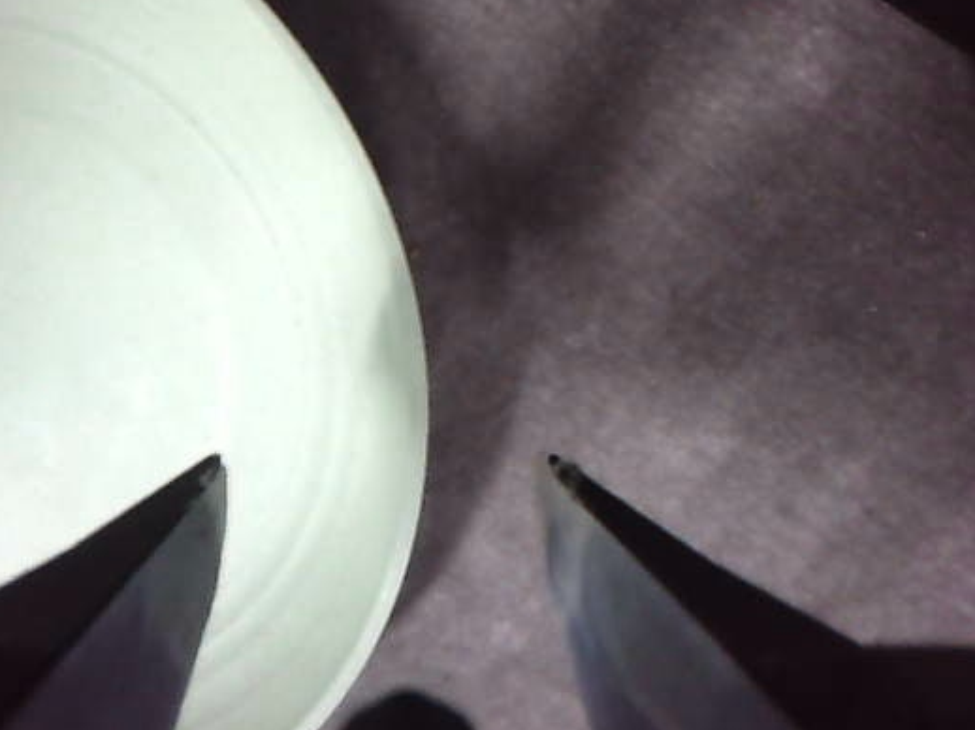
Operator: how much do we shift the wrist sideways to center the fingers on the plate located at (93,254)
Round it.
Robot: Roughly 6 cm to the left.
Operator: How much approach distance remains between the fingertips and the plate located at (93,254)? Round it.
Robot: Still 6 cm.
